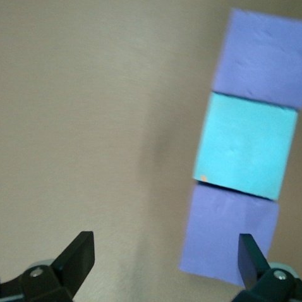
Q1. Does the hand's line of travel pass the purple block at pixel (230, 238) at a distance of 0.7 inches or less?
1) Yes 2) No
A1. 2) No

